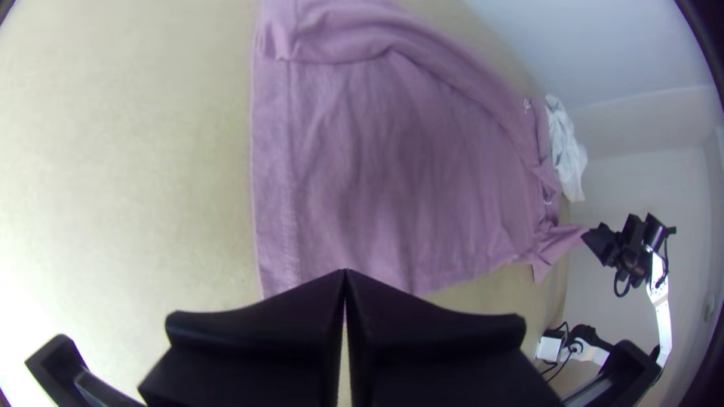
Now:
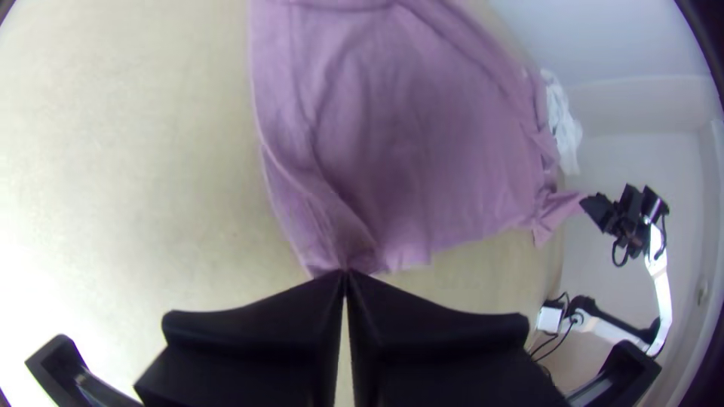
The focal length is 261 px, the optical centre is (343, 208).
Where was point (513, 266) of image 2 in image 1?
[508, 302]
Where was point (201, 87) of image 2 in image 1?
[207, 147]
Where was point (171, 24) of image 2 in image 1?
[179, 81]
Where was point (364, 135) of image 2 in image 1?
[354, 190]
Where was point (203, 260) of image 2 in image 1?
[207, 297]
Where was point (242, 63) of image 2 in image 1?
[243, 123]
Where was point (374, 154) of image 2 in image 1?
[363, 208]
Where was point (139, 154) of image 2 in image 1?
[153, 204]
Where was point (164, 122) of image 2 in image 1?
[174, 177]
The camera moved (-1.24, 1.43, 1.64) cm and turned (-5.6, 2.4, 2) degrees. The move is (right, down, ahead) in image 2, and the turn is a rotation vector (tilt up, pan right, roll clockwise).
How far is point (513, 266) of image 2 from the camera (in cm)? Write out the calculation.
Match in image 1: (508, 302)
Lens distortion: too large to triangulate
Depth ≈ 29.1 cm
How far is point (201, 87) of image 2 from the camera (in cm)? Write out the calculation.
Match in image 1: (207, 147)
Lens distortion: too large to triangulate
Depth ≈ 9.7 cm
